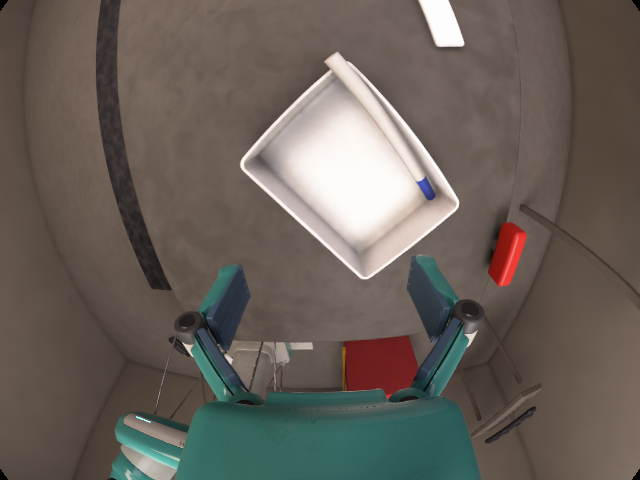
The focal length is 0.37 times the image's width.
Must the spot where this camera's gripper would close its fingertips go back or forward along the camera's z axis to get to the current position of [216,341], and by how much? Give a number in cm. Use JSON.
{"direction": "back", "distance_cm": 3.0}

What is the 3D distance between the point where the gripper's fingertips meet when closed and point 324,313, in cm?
28.7

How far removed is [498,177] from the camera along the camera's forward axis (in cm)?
27.8

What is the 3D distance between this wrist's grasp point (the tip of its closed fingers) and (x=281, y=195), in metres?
0.143

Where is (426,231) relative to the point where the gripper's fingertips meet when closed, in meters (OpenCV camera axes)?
(0.118, -0.031, 0.118)

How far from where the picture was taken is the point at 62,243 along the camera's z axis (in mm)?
963

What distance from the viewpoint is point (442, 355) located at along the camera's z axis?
68 millimetres

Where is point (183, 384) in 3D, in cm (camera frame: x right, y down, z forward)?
(-110.5, 117.0, 144.7)

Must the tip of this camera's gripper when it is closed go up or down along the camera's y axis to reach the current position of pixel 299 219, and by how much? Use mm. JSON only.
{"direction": "up", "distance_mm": 43}

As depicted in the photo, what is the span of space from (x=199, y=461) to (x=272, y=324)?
1.336 feet

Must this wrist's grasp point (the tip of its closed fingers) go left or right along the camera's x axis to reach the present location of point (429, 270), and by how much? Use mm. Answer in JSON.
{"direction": "right", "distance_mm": 51}

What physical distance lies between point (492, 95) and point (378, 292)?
35.5cm

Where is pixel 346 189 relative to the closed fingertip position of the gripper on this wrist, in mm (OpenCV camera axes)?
(29, -85, 158)

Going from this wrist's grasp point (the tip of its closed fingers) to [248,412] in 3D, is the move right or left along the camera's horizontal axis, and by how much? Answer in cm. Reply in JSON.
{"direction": "left", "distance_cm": 2.1}

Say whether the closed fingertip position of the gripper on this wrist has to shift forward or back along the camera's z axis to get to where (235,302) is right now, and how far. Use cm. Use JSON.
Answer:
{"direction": "back", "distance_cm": 1.8}

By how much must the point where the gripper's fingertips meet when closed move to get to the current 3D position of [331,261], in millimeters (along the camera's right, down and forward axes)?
(13, 10, 215)

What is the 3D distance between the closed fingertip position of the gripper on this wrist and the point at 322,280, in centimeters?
23.5

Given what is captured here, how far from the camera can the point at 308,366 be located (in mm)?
1336

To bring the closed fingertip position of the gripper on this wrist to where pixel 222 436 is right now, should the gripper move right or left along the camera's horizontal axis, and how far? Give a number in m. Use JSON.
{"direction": "left", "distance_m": 0.026}

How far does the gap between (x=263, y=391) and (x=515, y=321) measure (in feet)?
5.245
